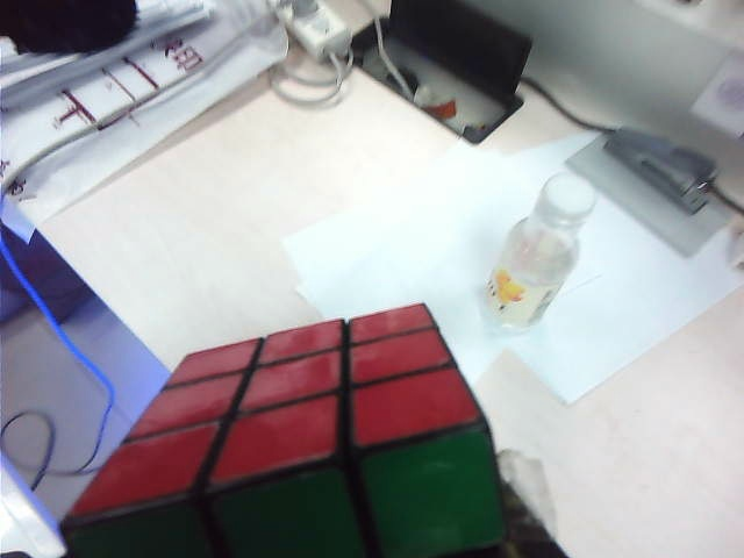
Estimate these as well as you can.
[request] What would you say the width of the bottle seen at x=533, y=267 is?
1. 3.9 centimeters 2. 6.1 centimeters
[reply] 2
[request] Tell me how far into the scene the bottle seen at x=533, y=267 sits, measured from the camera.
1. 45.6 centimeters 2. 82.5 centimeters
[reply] 1
